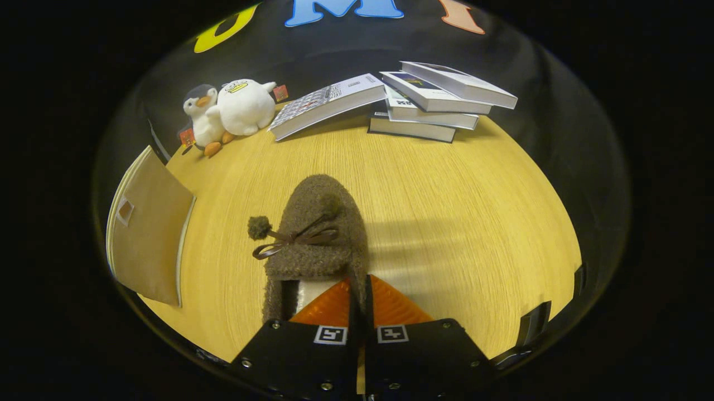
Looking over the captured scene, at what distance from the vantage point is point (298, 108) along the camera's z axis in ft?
1.022

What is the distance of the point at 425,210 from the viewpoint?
8.55 inches

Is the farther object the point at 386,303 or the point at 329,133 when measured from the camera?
the point at 329,133

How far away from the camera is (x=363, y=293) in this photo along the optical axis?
0.383 ft

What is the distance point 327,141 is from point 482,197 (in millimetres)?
275

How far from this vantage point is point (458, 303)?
0.150m

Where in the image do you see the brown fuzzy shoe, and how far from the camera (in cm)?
(318,234), 14.7 cm

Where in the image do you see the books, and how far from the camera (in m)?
(424,100), 0.229 m

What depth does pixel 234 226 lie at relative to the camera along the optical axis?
0.227 m

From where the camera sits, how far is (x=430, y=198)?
0.226m

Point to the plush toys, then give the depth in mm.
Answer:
(228, 112), 284 mm

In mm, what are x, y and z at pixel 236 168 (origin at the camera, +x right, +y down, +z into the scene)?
(-256, -91, 300)

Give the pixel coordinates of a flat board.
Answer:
(148, 228)

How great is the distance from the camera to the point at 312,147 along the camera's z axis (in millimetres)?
298

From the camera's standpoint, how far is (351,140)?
299mm

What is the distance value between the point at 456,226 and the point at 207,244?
14.73 inches

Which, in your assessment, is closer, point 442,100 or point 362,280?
point 362,280

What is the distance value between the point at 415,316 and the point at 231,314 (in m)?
0.241

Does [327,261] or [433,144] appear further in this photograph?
[433,144]

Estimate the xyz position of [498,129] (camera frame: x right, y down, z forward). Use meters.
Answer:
(0.352, -0.231, 0.330)

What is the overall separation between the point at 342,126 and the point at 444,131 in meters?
0.193
